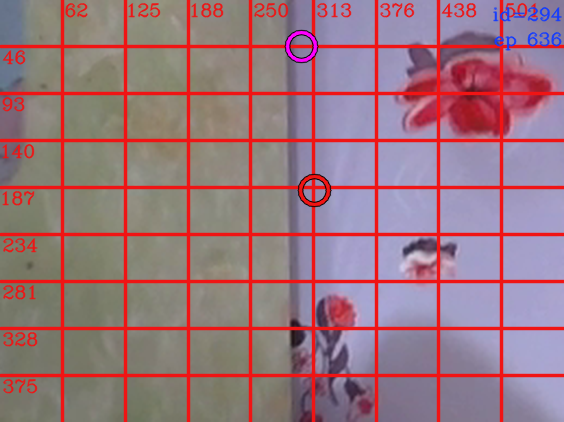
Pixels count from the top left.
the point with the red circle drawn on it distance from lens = 728 mm
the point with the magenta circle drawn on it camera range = 746 mm
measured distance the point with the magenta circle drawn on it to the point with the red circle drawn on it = 125 mm
